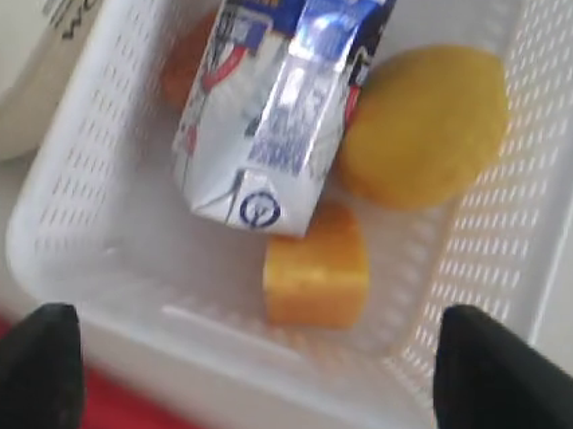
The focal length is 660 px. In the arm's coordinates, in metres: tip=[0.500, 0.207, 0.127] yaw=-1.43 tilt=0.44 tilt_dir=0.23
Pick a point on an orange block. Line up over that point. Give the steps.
Orange block: pixel (314, 267)
Where the gripper would land: (267, 295)
Offset right in the picture ~ 0.015 m
Offset up in the picture ~ 0.009 m
Picture right, in the arm's axes = (cos(yaw), sin(yaw)) = (cos(-1.43), sin(-1.43)) = (0.140, -0.990)
Picture up, in the arm's axes = (-sin(yaw), cos(yaw)) = (0.990, 0.140)
Move = offset right * picture right + offset up * picture up = 0.015 * (0.140, -0.990) + 0.009 * (0.990, 0.140) = (0.011, -0.014) m
Target = tip + move = (0.500, 0.207) + (0.011, -0.014) = (0.511, 0.193) m
Length of the move = sqrt(0.011**2 + (-0.014)**2) = 0.018 m
Already lined up (within 0.02 m)? 0.018 < 0.02, so yes
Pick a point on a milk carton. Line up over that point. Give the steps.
Milk carton: pixel (287, 74)
Where the gripper would land: (267, 295)
Offset right in the picture ~ 0.006 m
Offset up in the picture ~ 0.070 m
Picture right, in the arm's axes = (cos(yaw), sin(yaw)) = (cos(-1.43), sin(-1.43)) = (0.140, -0.990)
Picture up, in the arm's axes = (-sin(yaw), cos(yaw)) = (0.990, 0.140)
Move = offset right * picture right + offset up * picture up = 0.006 * (0.140, -0.990) + 0.070 * (0.990, 0.140) = (0.070, 0.004) m
Target = tip + move = (0.500, 0.207) + (0.070, 0.004) = (0.570, 0.211) m
Length of the move = sqrt(0.070**2 + 0.004**2) = 0.070 m
Already lined up (within 0.02 m)? 0.070 >= 0.02, so no
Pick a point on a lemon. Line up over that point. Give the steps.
Lemon: pixel (423, 126)
Where the gripper would land: (267, 295)
Offset right in the picture ~ 0.052 m
Offset up in the picture ~ 0.057 m
Picture right, in the arm's axes = (cos(yaw), sin(yaw)) = (cos(-1.43), sin(-1.43)) = (0.140, -0.990)
Picture up, in the arm's axes = (-sin(yaw), cos(yaw)) = (0.990, 0.140)
Move = offset right * picture right + offset up * picture up = 0.052 * (0.140, -0.990) + 0.057 * (0.990, 0.140) = (0.064, -0.043) m
Target = tip + move = (0.500, 0.207) + (0.064, -0.043) = (0.564, 0.164) m
Length of the move = sqrt(0.064**2 + (-0.043)**2) = 0.077 m
Already lined up (within 0.02 m)? 0.077 >= 0.02, so no
